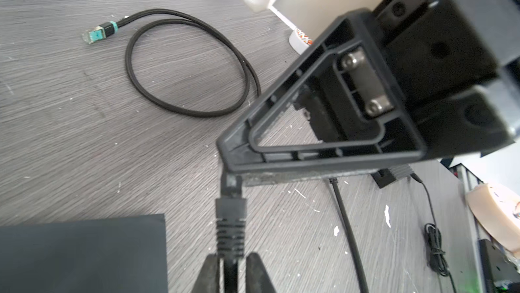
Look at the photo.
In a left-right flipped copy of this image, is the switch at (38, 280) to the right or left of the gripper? right
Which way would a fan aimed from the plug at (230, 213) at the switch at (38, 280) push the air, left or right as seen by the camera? left
